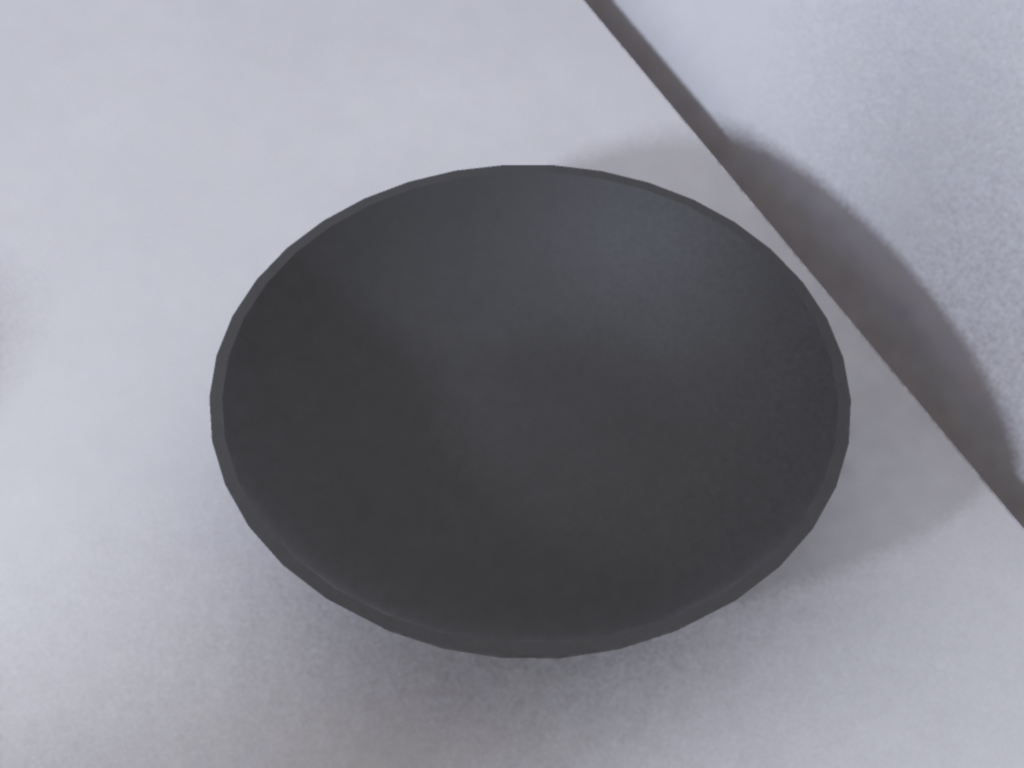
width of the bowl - 149 millimeters.
